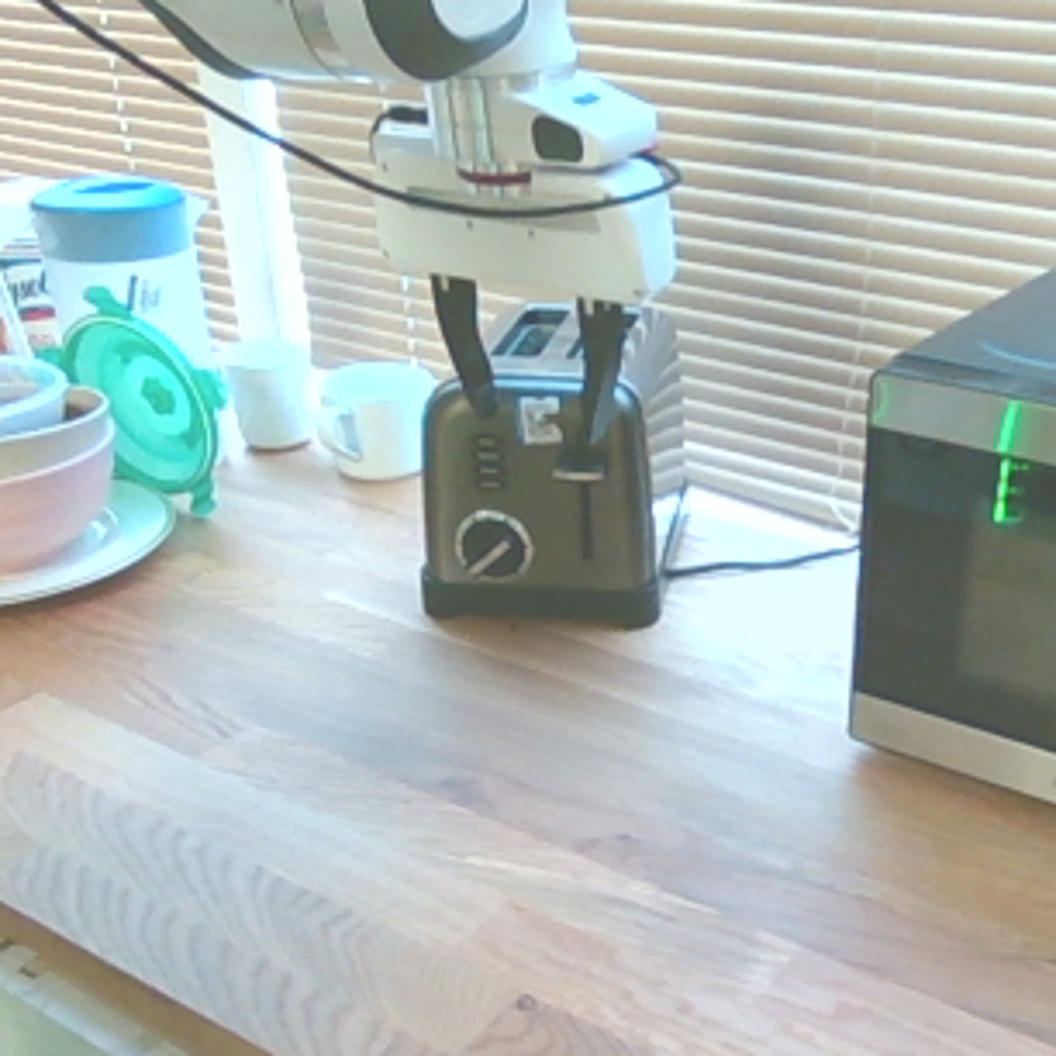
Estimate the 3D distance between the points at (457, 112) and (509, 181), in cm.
4.6
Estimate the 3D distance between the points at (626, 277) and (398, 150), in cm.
16.6
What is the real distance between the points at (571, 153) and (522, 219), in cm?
6.8
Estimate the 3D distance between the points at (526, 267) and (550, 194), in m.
0.05
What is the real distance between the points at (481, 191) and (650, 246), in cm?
11.6
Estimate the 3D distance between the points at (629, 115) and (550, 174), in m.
0.05
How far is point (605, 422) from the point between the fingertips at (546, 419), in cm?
5.0
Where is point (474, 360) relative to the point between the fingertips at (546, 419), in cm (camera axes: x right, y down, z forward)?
-4.5, -3.6, -1.0
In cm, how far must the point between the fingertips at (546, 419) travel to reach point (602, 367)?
7.5
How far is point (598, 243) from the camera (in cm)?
77.4
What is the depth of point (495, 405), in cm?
89.9
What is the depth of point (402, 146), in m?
0.81
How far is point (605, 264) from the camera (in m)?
0.78
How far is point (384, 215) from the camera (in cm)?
84.1
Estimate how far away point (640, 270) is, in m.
0.77
